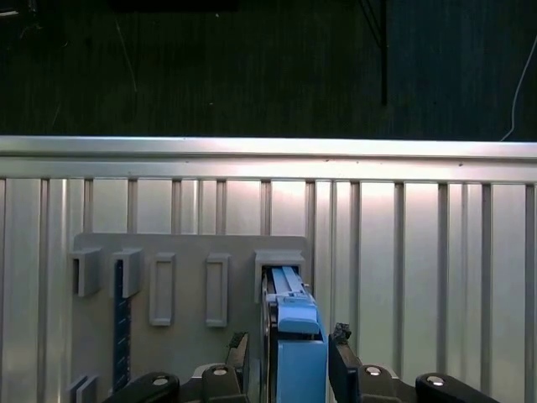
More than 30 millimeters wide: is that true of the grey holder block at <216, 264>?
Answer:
No.
